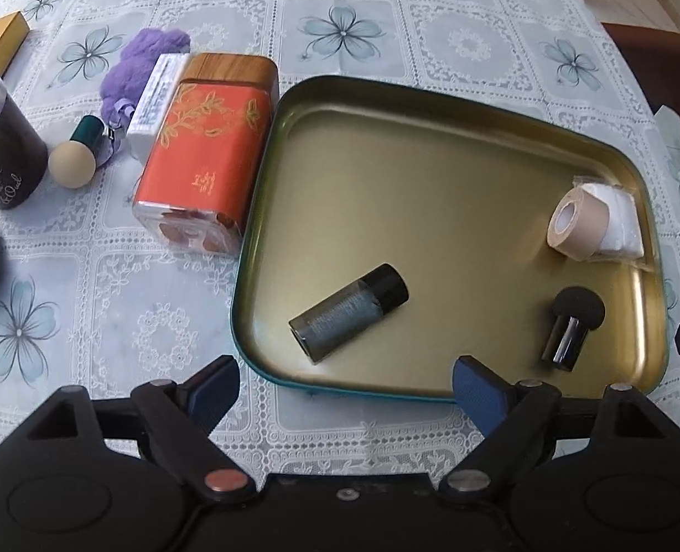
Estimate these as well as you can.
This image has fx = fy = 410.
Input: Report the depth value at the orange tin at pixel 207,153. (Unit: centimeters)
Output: 21.4 cm
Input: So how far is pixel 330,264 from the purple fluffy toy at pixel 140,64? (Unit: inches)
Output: 8.4 in
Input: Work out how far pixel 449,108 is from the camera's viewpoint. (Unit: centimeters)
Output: 28.2 cm
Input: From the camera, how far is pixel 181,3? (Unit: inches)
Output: 13.1 in
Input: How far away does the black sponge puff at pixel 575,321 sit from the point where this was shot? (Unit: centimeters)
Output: 24.0 cm
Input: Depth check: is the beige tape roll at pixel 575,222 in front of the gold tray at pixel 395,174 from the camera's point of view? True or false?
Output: True
